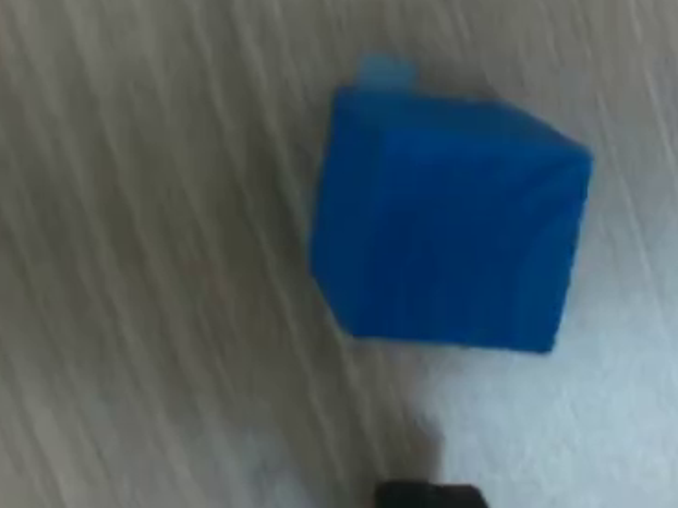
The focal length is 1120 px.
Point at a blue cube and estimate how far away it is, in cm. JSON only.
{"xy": [453, 198], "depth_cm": 12.7}
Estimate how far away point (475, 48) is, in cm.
15.0
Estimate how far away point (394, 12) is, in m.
0.148
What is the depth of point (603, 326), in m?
0.162
